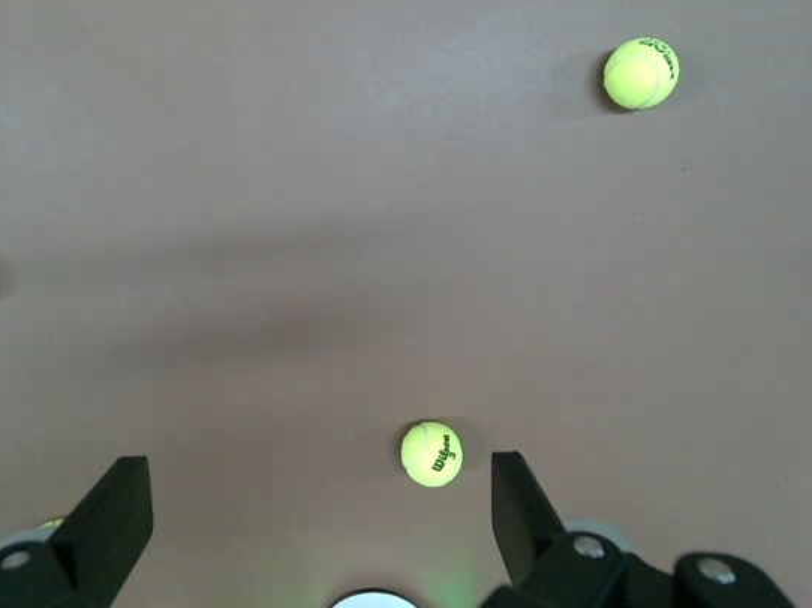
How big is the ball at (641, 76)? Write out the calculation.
Real span: about 6.5 cm
Edge pixels: (641, 38), (641, 108)
Apparent span = 108 - 38 = 70 px
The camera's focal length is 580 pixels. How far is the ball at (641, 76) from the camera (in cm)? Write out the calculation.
Distance = focal length * real span / apparent span = 580 * 6.5 / 70 = 53.9 cm
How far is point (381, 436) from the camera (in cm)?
68.0
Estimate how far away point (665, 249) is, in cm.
62.8
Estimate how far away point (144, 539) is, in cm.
15.3
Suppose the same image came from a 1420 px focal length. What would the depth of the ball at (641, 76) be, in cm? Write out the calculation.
Distance = focal length * real span / apparent span = 1420 * 6.5 / 70 = 131.9 cm
